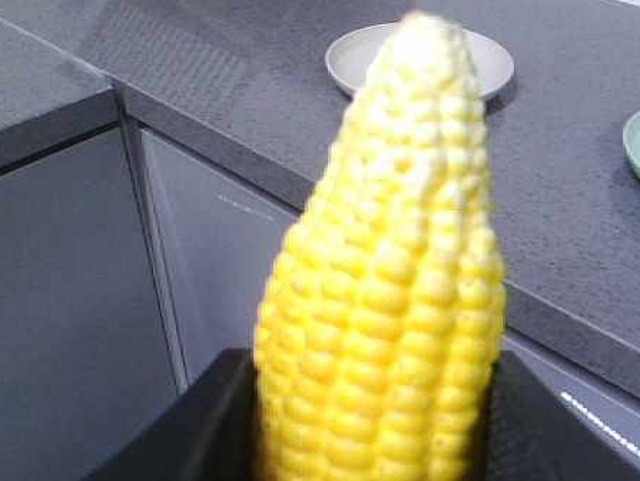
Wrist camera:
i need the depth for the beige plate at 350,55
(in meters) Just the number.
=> 0.81
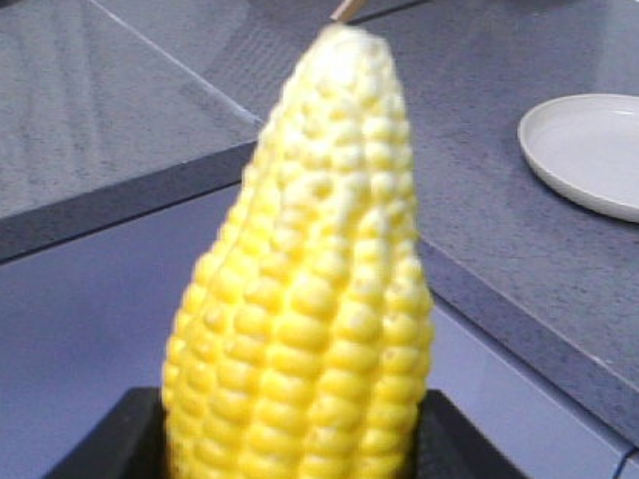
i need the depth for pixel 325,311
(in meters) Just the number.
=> 0.10
